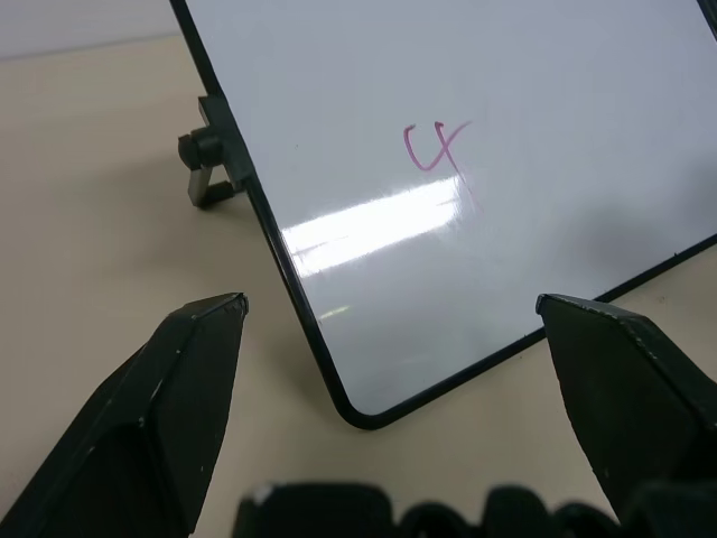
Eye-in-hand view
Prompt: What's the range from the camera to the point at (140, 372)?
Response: Depth: 6.5 centimetres.

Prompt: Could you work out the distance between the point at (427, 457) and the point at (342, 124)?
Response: approx 13.1 centimetres

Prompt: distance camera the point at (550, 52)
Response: About 20.6 centimetres from the camera.

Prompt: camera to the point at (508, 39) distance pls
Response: 20.0 centimetres from the camera.

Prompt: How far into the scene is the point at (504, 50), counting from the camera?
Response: Close to 19.8 centimetres.

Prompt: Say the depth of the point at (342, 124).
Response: The camera is 16.9 centimetres from the point at (342, 124).

